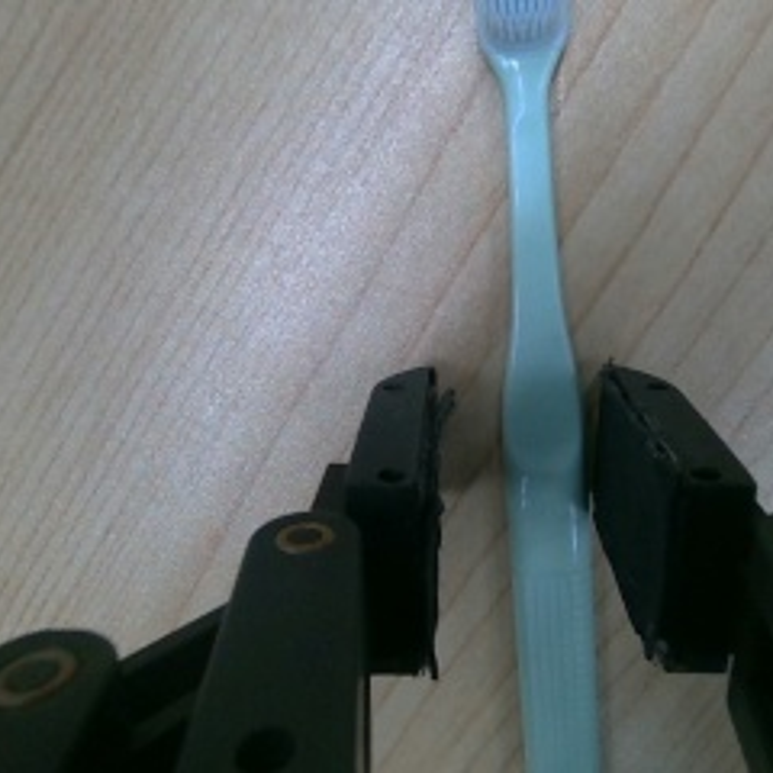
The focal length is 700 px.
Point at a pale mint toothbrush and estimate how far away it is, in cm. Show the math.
Pixel: (542, 323)
Opposite edges: (503, 388), (578, 384)
Apparent size = √((578 − 503)² + (388 − 384)²) = 75 px
Actual size ≈ 1.1 cm
Depth = focal length × actual size ÷ apparent size = 700 × 1.1 ÷ 75 = 10.3 cm
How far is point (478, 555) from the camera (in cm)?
11.6
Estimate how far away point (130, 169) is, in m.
0.10
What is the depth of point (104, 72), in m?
0.10
